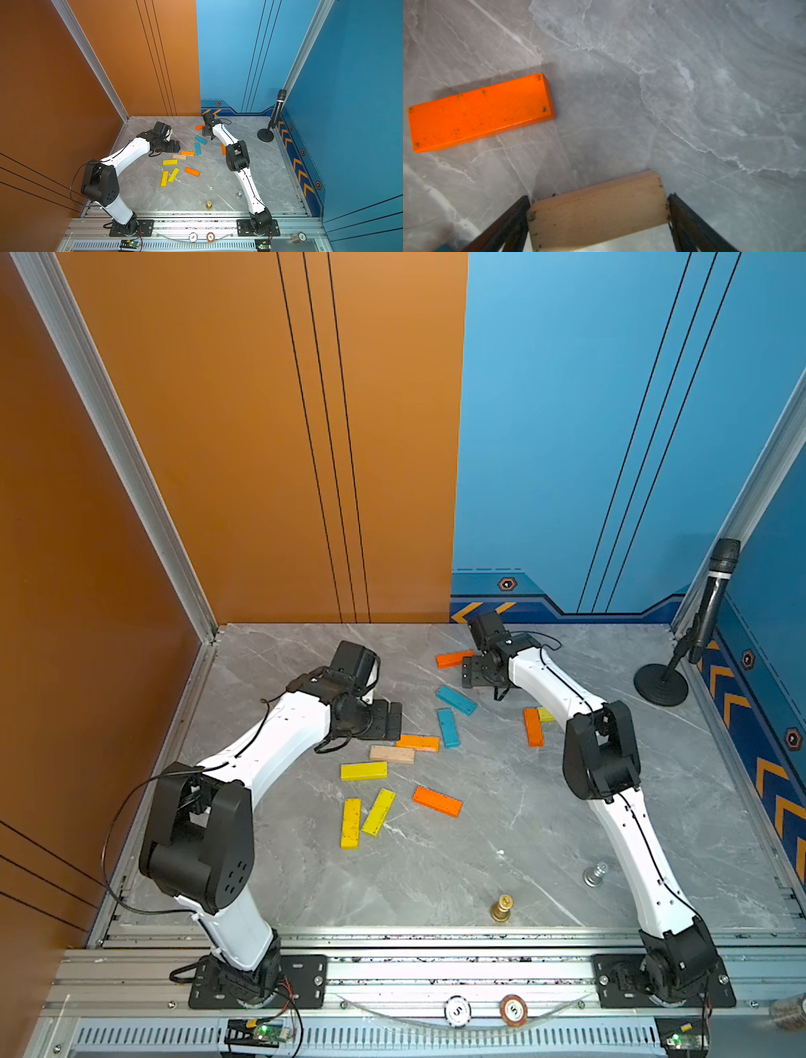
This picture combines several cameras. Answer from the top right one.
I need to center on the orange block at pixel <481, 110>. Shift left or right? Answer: left
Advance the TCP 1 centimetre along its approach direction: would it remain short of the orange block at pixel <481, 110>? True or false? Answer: True.
